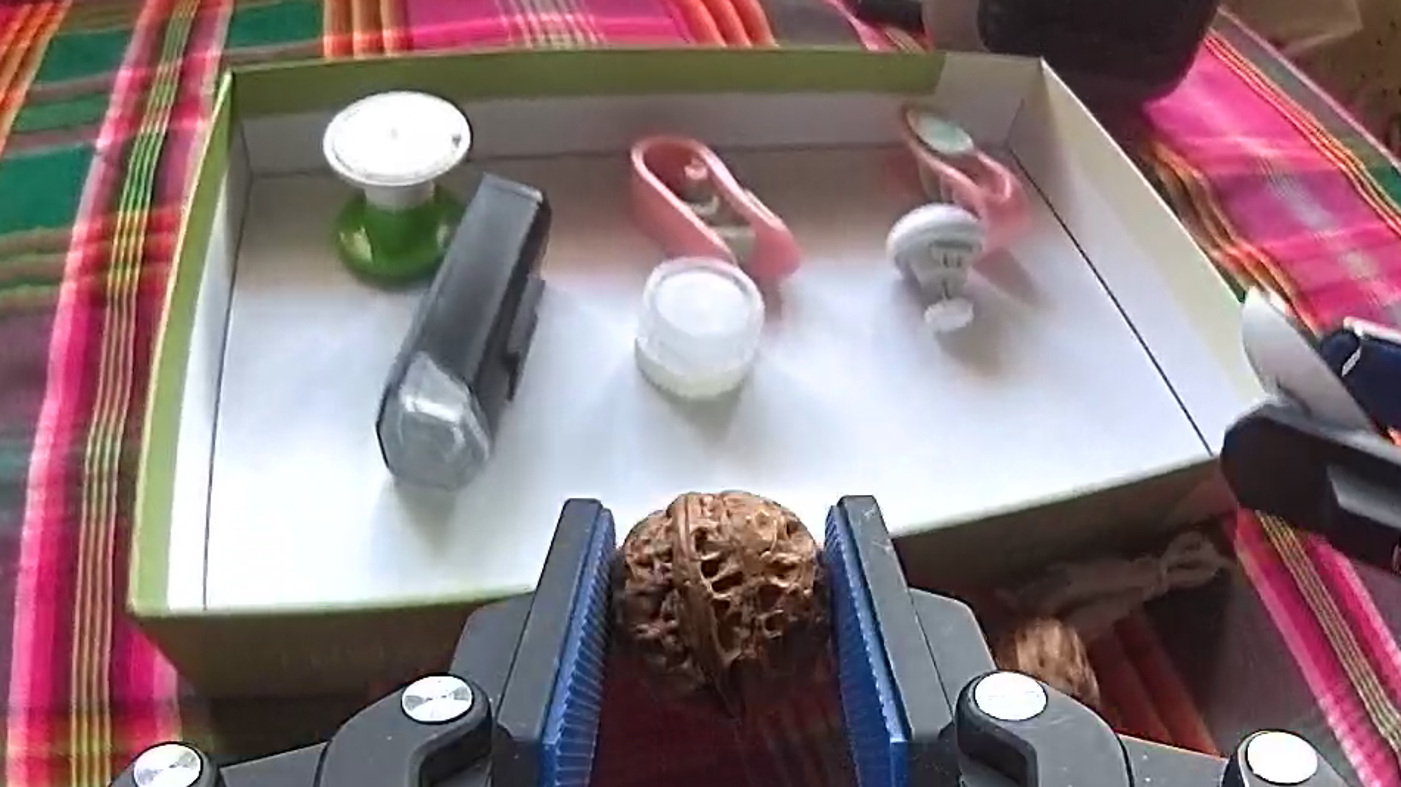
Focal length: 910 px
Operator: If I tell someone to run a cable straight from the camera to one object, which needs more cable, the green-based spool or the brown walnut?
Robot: the green-based spool
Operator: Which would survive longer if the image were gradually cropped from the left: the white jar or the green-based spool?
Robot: the white jar
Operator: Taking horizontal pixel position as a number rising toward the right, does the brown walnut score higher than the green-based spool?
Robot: yes
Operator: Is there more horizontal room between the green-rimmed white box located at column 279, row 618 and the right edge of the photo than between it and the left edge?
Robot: yes
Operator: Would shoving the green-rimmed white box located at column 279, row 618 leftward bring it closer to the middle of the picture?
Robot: no
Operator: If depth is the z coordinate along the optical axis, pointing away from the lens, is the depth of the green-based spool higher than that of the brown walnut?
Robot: yes
